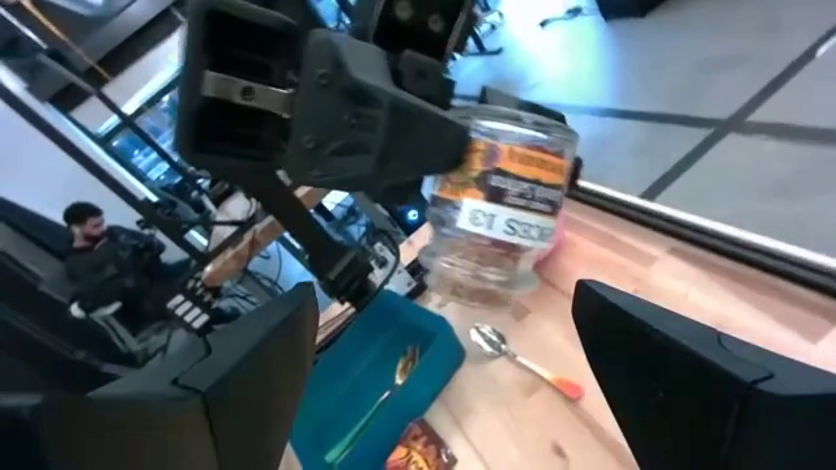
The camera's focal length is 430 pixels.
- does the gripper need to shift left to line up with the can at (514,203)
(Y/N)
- N.
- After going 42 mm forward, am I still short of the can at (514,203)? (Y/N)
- N.
